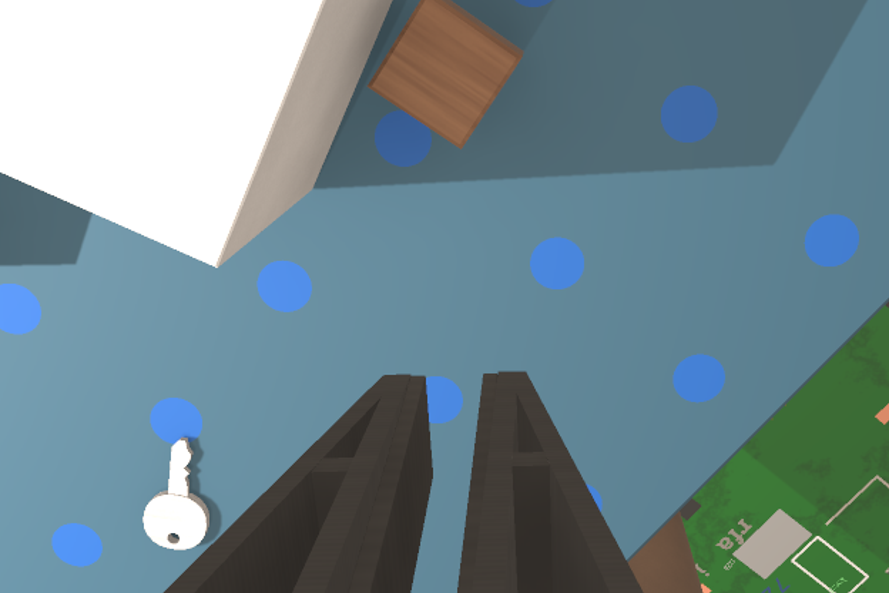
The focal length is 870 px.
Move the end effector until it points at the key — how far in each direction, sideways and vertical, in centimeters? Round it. Left: 11cm, then down: 12cm
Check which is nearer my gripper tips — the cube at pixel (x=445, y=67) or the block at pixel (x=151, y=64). The block
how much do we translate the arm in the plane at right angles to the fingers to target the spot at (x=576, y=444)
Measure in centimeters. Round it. Right: 2cm, then down: 10cm
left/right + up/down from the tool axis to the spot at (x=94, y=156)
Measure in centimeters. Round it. Left: 8cm, then up: 1cm
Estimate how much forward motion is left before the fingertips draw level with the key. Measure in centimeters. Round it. 15cm
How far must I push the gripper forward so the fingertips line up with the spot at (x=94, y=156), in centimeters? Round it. 8cm
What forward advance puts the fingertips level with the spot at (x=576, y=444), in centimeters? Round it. 15cm
